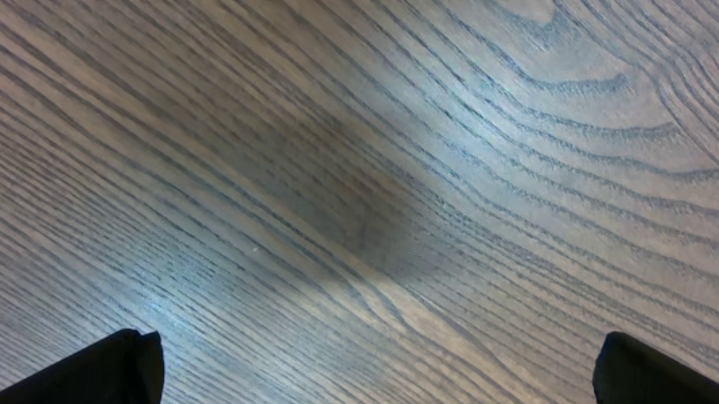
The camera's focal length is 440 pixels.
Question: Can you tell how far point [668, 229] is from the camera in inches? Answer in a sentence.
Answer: It's about 7.5 inches away.

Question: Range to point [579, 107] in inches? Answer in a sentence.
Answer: That's 6.9 inches.

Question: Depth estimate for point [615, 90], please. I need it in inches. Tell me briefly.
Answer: Looks like 6.8 inches.

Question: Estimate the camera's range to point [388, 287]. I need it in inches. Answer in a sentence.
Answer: Its depth is about 7.5 inches.

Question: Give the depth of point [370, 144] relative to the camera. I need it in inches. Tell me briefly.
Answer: Somewhere near 6.9 inches.

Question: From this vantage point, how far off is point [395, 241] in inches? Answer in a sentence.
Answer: It's 7.3 inches away.

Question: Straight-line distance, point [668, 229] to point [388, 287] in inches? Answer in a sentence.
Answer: My estimate is 5.0 inches.

